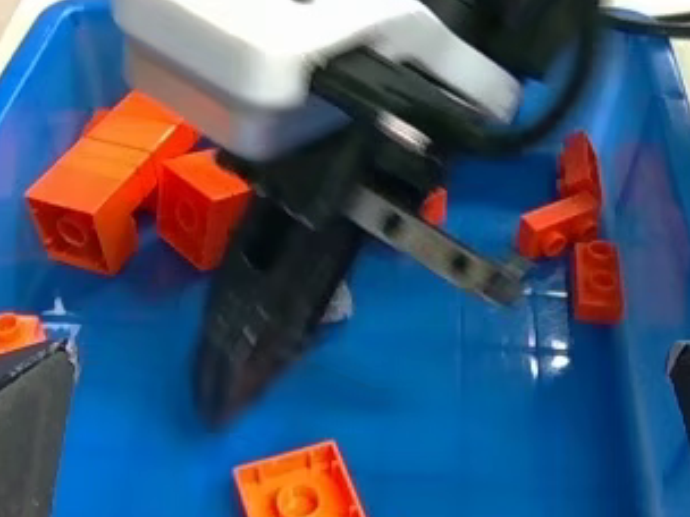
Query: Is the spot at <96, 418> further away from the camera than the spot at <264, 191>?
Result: Yep.
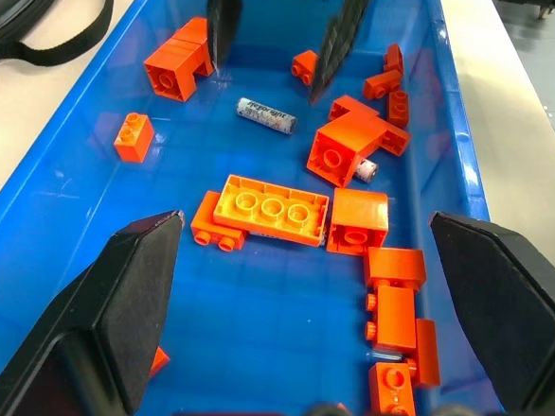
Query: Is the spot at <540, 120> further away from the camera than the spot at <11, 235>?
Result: Yep.
